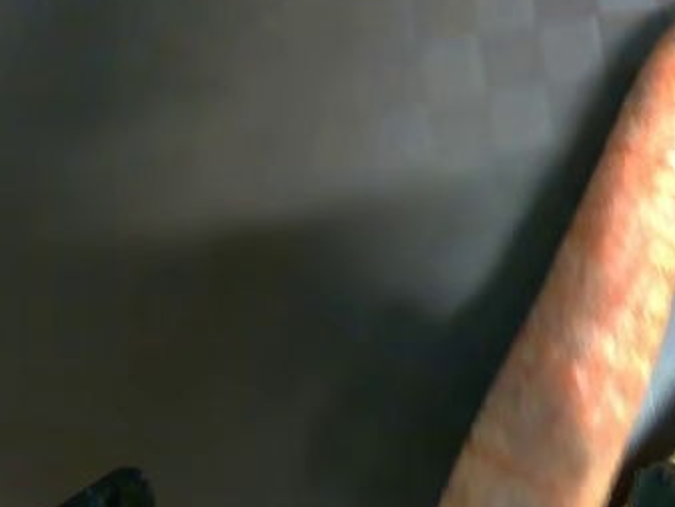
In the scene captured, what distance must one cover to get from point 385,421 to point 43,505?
0.078 metres

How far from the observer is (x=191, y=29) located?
146mm

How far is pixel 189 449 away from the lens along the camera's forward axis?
14.3 centimetres

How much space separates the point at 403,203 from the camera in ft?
0.456

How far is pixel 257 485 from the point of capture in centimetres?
14.1

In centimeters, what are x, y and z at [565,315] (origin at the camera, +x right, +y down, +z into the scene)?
(4.1, 1.1, 11.5)

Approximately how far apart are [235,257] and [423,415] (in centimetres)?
5.3

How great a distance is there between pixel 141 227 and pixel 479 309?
76 mm

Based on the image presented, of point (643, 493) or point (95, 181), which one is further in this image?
point (95, 181)

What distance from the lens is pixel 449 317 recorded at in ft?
0.449

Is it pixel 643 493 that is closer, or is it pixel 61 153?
pixel 643 493

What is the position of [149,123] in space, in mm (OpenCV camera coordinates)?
(-41, -28, 147)

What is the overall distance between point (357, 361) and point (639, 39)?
91 millimetres

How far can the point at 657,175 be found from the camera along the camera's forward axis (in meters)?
0.116

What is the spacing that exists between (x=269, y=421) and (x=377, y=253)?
0.043m

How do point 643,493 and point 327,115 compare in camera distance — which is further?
point 327,115

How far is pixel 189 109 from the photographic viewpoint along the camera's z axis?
146 mm

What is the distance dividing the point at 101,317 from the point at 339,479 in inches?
2.47

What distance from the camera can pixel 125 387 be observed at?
145mm

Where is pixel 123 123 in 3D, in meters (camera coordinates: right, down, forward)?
(-0.047, -0.028, 0.147)

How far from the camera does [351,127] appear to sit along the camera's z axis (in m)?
0.141
